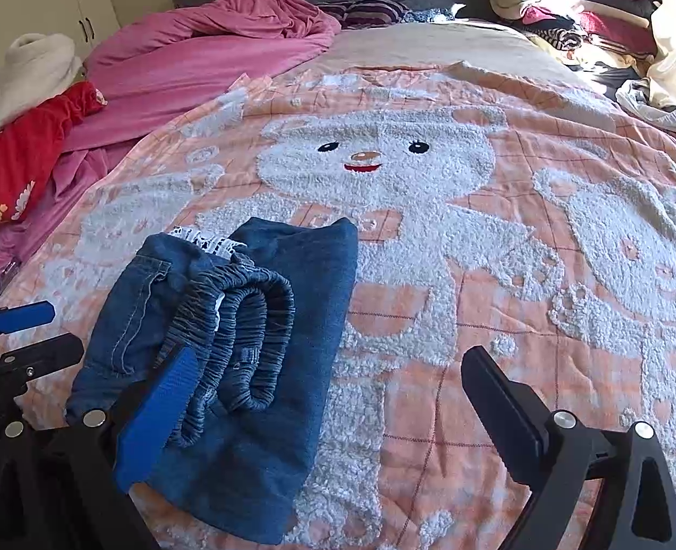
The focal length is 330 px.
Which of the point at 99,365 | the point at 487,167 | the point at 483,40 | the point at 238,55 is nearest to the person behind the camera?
the point at 99,365

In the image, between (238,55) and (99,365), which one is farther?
(238,55)

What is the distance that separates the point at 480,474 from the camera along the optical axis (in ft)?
0.47

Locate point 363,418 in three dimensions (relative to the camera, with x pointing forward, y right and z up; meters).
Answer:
(0.181, 0.015, -0.084)

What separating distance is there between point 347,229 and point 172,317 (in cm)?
14.0

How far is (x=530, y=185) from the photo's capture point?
0.949 feet

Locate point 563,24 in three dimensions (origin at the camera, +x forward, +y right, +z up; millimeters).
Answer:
(895, 1042, 1105)

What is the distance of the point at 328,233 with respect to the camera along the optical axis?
0.24 metres

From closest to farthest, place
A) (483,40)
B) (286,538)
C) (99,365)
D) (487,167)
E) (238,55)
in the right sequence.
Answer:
(286,538) < (99,365) < (487,167) < (238,55) < (483,40)

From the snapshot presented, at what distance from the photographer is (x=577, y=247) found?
22.1cm

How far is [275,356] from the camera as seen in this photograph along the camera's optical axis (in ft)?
0.62

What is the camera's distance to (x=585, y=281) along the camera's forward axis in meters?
0.20

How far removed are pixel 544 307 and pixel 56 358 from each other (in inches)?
12.04

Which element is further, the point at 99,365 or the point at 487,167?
the point at 487,167

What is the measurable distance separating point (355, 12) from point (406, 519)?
6.302ft

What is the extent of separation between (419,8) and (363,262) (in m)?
1.94

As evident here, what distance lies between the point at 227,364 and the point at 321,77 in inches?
27.03

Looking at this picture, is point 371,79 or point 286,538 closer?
point 286,538

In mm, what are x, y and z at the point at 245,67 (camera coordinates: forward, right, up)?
(710, -237, 534)

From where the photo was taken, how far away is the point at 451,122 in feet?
1.32

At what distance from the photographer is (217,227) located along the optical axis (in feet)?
1.08

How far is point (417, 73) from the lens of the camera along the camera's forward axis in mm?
604

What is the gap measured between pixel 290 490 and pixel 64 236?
53.0 cm
